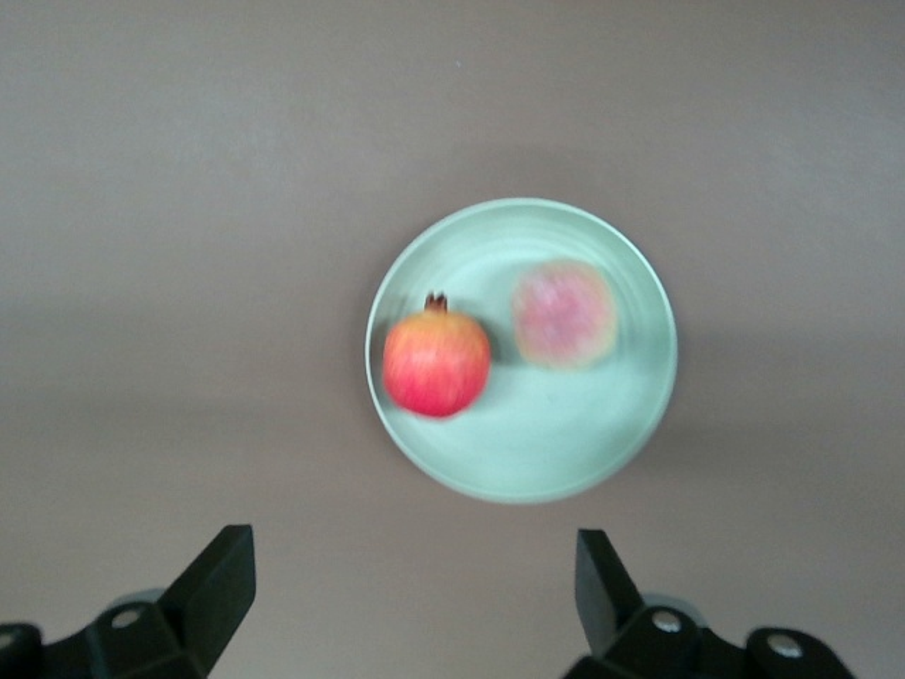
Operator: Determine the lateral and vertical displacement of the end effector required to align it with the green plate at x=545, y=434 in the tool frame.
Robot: right: 0.083 m / down: 0.044 m
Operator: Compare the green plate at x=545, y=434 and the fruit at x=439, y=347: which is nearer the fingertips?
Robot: the fruit
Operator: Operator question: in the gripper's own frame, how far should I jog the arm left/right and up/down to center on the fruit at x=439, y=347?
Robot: right: 0.002 m / up: 0.035 m
